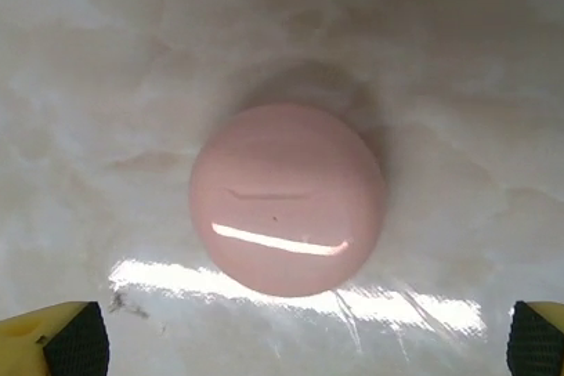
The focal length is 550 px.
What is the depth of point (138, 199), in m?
0.158
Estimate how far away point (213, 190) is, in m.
0.132
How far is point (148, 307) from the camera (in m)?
0.165
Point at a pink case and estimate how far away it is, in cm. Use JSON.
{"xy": [288, 198], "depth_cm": 12.8}
